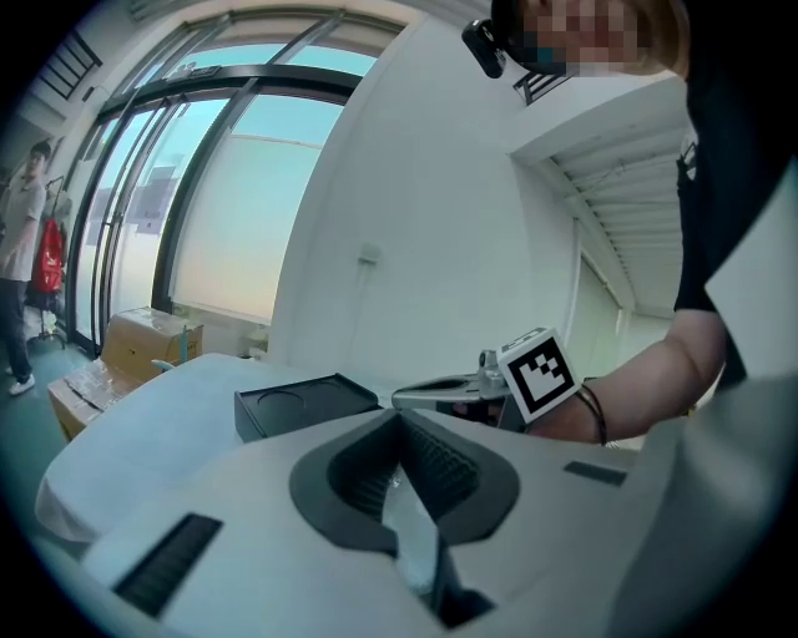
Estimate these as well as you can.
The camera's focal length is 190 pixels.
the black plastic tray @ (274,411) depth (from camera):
255 mm
